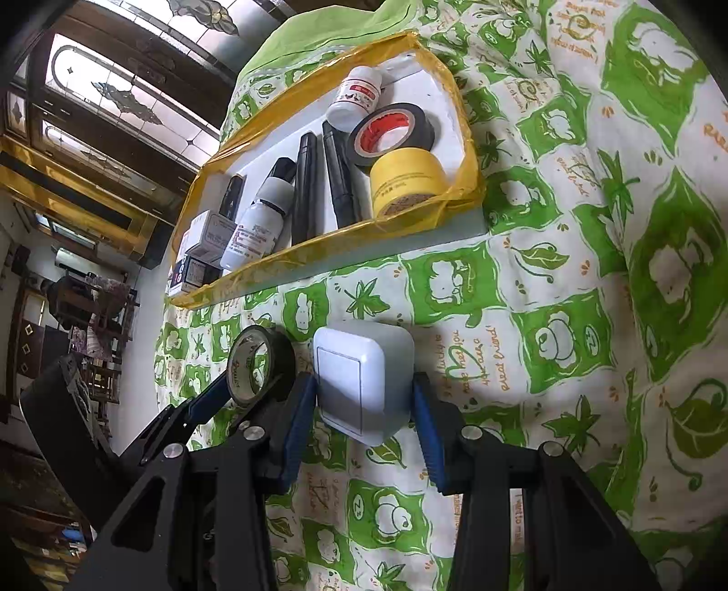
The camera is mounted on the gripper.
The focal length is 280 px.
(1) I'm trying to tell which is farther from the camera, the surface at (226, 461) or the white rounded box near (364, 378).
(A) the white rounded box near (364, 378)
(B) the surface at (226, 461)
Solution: A
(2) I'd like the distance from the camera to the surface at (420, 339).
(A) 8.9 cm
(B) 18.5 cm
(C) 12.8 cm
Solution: C
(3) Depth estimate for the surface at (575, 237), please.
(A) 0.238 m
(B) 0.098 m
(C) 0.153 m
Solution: B
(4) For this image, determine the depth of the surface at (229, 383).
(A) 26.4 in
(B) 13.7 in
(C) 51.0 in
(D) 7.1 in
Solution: D
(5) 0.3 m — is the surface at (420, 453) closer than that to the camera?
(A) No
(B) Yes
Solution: B
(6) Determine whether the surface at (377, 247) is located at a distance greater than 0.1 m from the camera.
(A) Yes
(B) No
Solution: A
